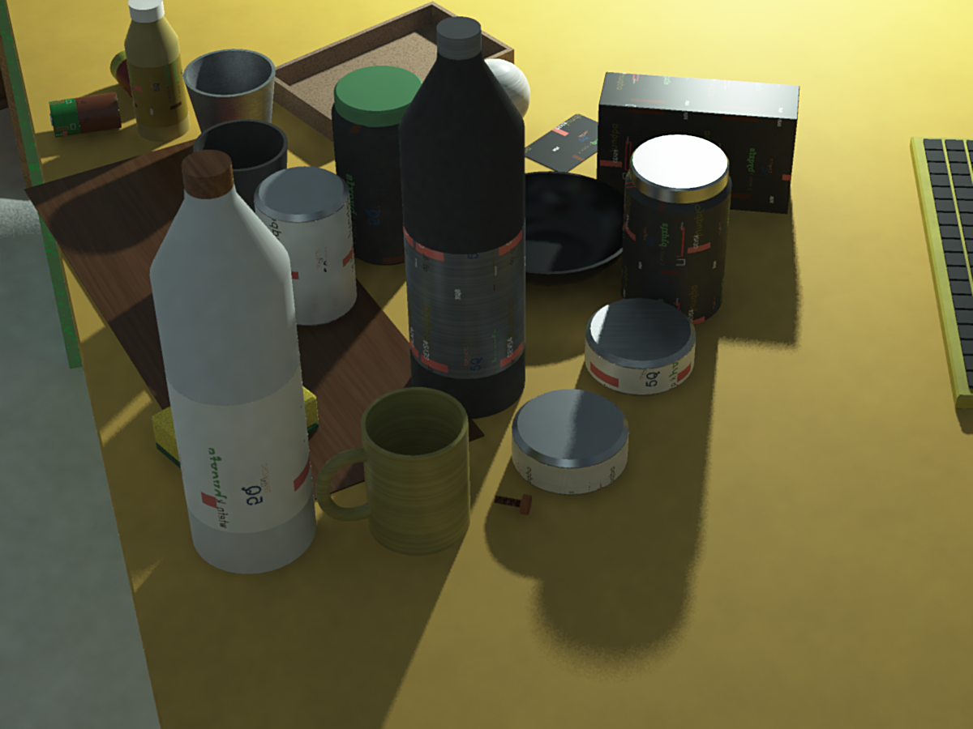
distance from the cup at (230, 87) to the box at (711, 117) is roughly 1.5 ft
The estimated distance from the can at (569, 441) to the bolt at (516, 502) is 0.2 ft.
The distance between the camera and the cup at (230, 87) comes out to 5.6 ft.
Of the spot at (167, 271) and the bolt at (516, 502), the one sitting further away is the bolt at (516, 502).
